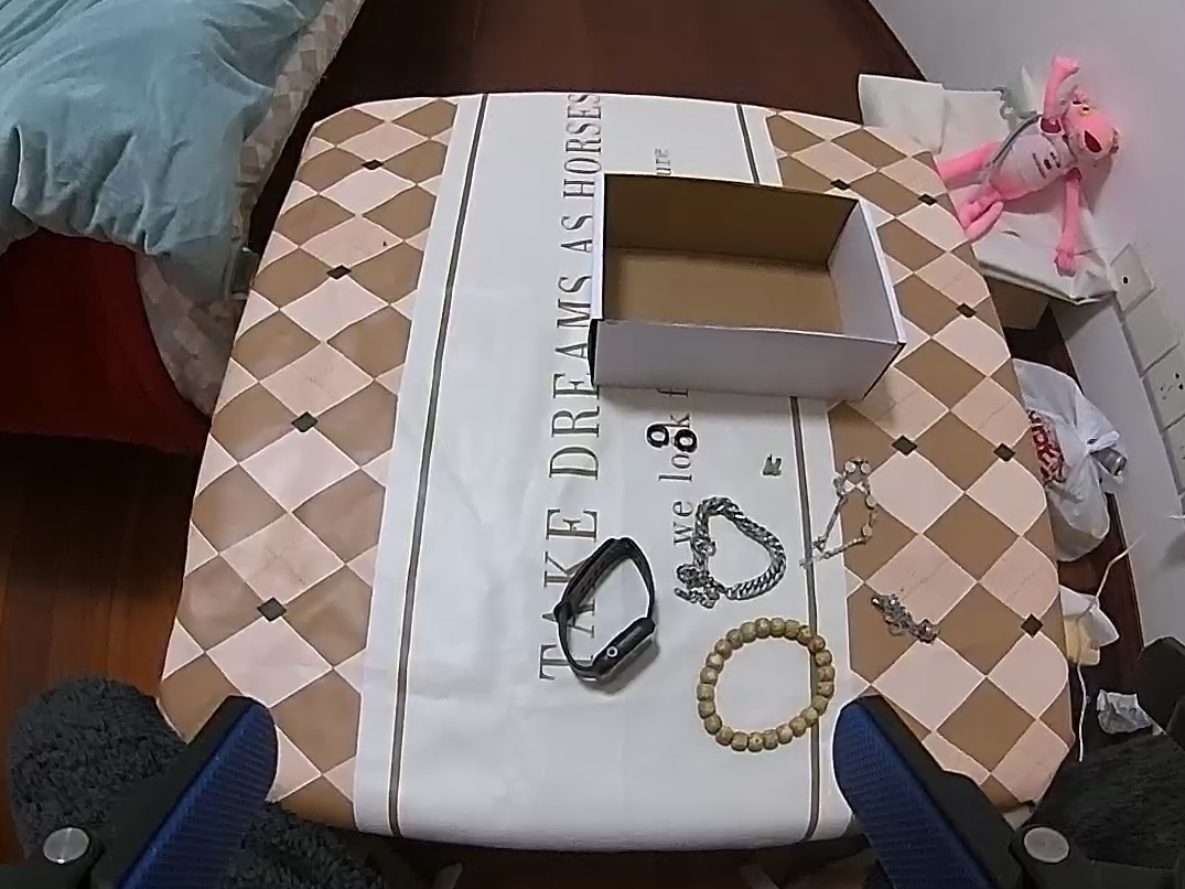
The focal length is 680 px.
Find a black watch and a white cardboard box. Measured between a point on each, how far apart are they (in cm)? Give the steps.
Black watch: at (623, 547), depth: about 37.0 cm
White cardboard box: at (752, 289), depth: about 44.0 cm
Gap across the image: about 20.0 cm
Depth gap = 44.0 - 37.0 = 7.0 cm
Distance = sqrt(gap across the image^2 + depth gap^2) = sqrt(20.0^2 + 7.0^2) = 21.2 cm
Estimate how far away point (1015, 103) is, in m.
0.783
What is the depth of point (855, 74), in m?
1.222
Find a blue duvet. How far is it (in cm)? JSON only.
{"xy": [78, 55], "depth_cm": 36.0}
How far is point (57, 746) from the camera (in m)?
0.284
